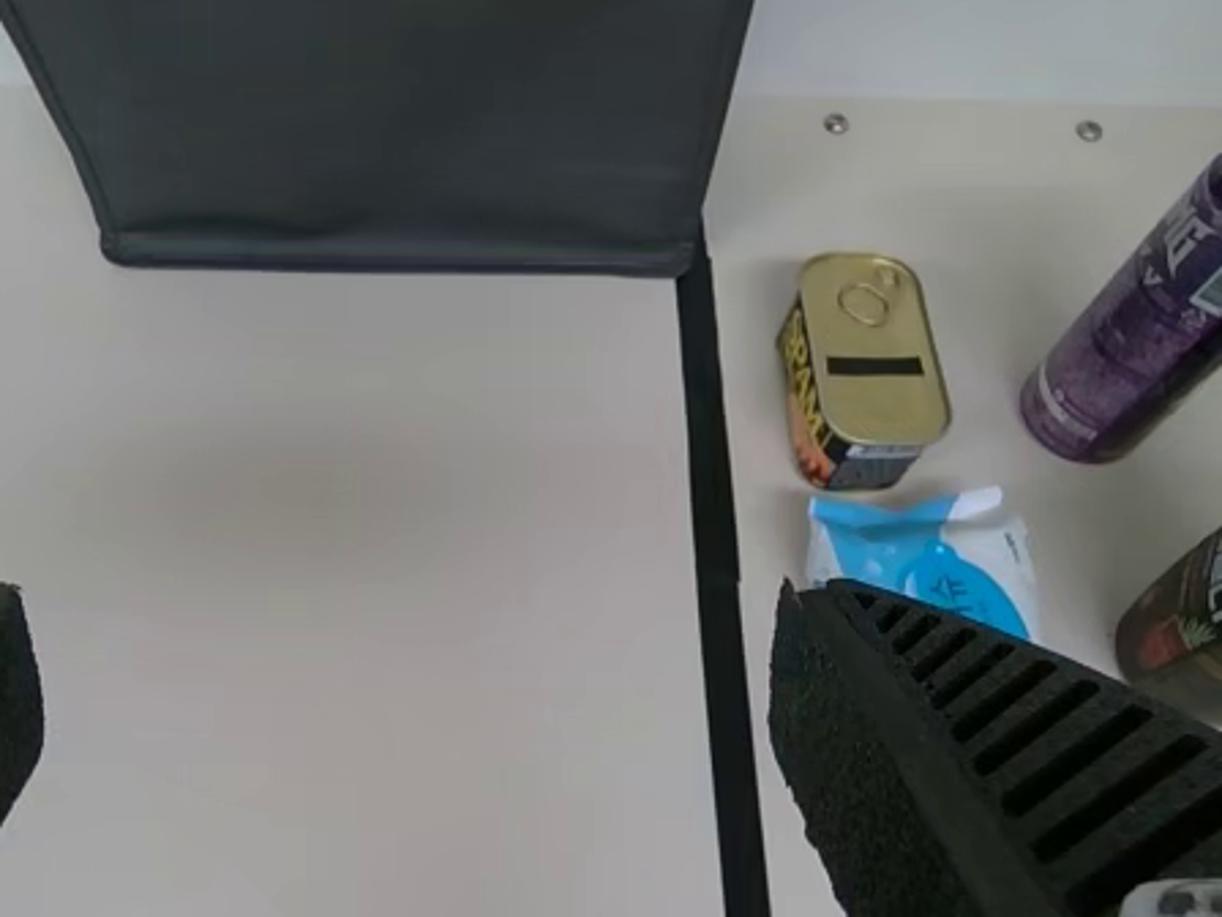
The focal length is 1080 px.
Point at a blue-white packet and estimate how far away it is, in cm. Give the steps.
Location: (956, 552)
Opposite edges: (808, 564), (1029, 564)
Apparent size = 1029 - 808 = 221 px
True size ≈ 8.4 cm
Depth = focal length · true size / apparent size = 1080 · 8.4 / 221 = 41.0 cm
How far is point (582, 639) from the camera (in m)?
0.461
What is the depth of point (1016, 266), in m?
0.550
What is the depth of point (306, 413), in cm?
50.6
